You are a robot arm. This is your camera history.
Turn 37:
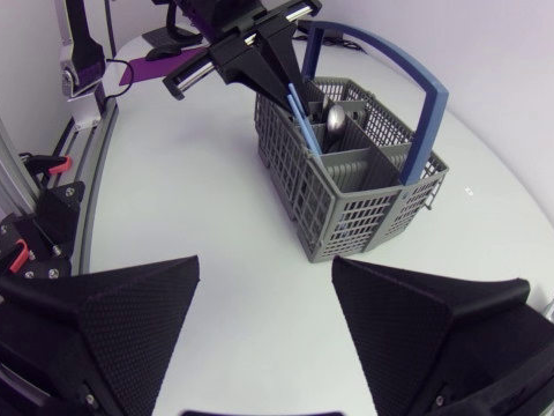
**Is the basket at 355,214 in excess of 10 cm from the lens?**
Yes

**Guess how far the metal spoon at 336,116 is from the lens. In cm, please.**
27.2

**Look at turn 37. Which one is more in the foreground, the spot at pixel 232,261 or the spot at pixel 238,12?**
spot at pixel 238,12

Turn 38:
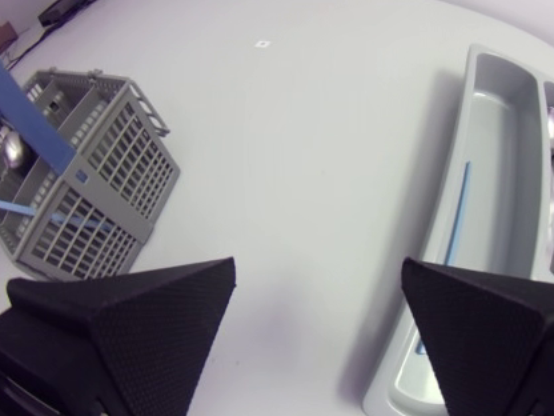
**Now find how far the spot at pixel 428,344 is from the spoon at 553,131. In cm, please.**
31.0

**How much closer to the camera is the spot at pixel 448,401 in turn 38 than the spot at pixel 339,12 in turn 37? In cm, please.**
89.6

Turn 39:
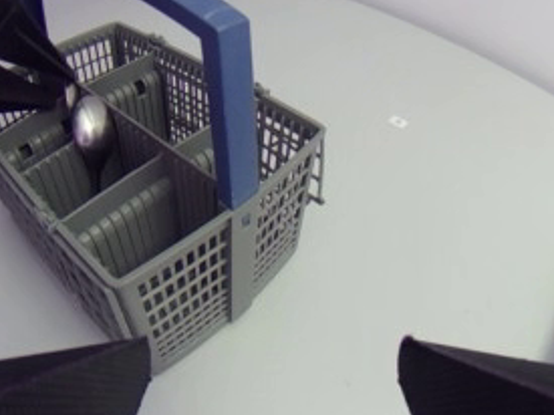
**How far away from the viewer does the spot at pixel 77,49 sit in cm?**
32.6

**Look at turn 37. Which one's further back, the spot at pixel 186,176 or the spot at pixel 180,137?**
spot at pixel 180,137

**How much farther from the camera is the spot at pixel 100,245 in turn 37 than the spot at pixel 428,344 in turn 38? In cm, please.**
19.4

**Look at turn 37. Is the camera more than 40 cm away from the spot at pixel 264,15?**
No

